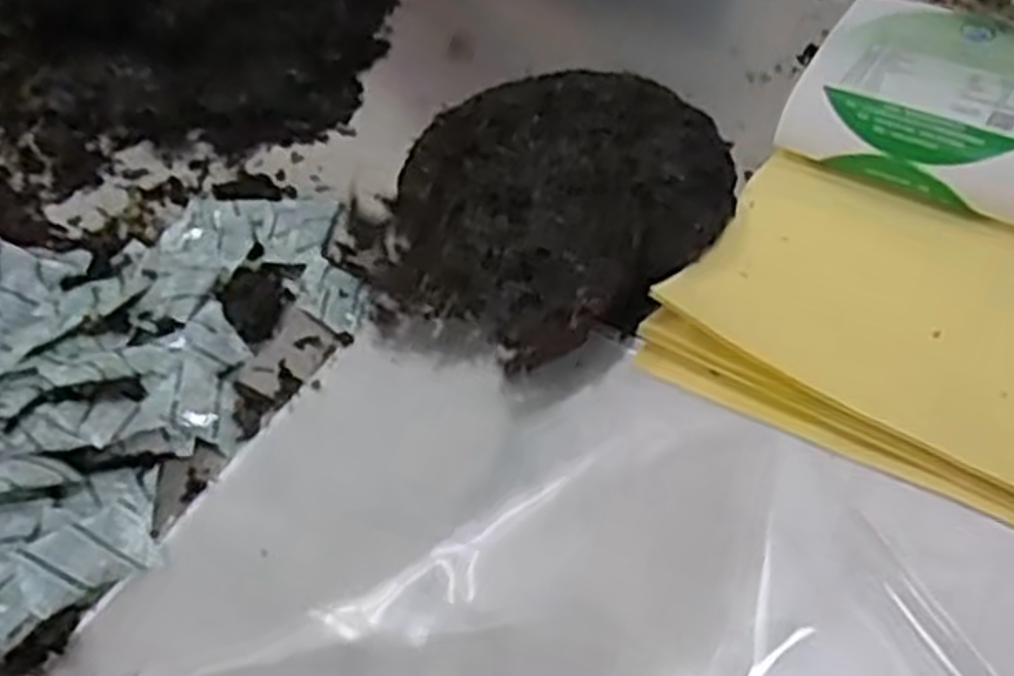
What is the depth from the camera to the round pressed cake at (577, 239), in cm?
63.9
